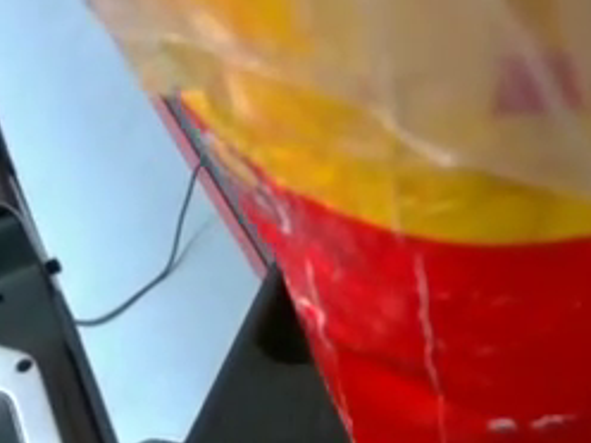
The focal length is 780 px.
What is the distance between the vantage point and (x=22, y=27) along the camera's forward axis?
75.51 inches

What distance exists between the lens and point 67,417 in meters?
0.415

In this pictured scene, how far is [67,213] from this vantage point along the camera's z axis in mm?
1593

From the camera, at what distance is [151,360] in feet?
4.535

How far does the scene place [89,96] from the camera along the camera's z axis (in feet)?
5.713

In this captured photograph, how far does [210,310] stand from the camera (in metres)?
1.394

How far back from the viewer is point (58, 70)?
180.7cm
